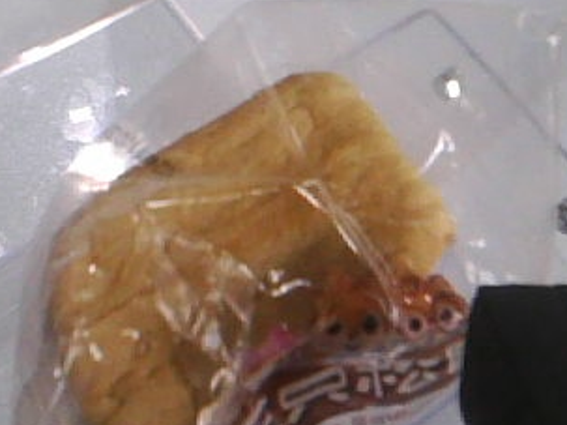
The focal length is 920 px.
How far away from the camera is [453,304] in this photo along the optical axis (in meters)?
0.161

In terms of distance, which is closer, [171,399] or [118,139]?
[171,399]

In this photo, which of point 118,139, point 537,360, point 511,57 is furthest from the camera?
point 511,57

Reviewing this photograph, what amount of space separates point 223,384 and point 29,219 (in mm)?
198

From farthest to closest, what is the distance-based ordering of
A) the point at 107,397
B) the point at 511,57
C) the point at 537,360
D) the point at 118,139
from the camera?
the point at 511,57, the point at 118,139, the point at 107,397, the point at 537,360

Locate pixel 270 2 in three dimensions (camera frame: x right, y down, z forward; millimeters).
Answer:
(-5, -90, 388)

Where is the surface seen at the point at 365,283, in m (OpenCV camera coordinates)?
(0.014, 0.012, 0.155)

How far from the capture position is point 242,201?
156 mm

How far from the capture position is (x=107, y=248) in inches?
5.99

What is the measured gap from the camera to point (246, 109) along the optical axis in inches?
6.52

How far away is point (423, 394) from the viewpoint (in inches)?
6.74

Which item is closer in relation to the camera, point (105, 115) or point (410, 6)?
point (105, 115)

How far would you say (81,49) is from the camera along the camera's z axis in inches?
14.28

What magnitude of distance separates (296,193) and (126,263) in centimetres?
3.1

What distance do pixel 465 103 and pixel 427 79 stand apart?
0.018 metres

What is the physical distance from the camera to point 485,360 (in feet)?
0.344

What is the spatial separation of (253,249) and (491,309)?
5.5cm

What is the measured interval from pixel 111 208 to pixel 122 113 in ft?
0.674

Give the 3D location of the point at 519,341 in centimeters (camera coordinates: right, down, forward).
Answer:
(2.5, 1.3, 10.0)

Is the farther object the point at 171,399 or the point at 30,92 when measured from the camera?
the point at 30,92

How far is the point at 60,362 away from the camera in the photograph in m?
0.151

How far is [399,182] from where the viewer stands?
0.536 feet

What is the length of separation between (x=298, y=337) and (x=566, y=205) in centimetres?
24.8
